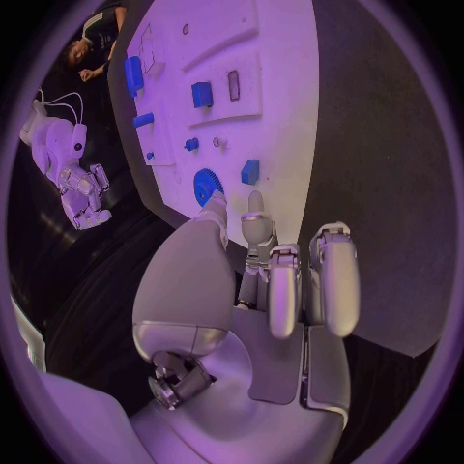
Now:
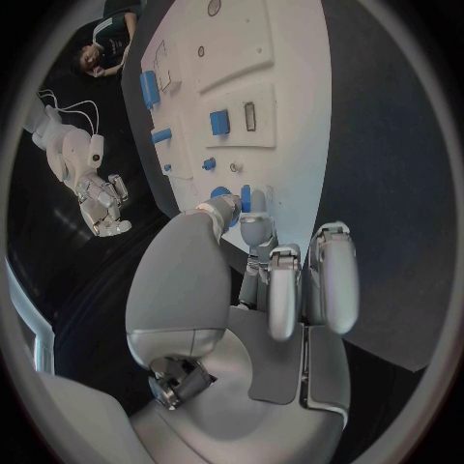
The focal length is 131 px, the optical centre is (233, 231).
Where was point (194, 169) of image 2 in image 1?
[177, 154]
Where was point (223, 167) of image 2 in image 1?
[207, 145]
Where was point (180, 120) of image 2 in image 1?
[163, 102]
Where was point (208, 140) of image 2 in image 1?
[190, 118]
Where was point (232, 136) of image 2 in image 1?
[215, 109]
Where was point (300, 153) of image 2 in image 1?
[288, 119]
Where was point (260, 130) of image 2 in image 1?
[244, 97]
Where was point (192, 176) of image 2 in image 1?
[175, 162]
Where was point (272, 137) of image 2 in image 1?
[257, 104]
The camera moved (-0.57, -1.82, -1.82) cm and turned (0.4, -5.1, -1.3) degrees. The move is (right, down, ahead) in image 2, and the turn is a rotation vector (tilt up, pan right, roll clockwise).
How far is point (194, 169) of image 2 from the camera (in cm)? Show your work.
In image 1: (177, 154)
Lens distortion: too large to triangulate
Depth by eye: about 23.9 cm
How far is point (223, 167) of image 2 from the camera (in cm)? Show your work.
In image 1: (207, 145)
Lens distortion: too large to triangulate
Depth by eye: about 18.8 cm
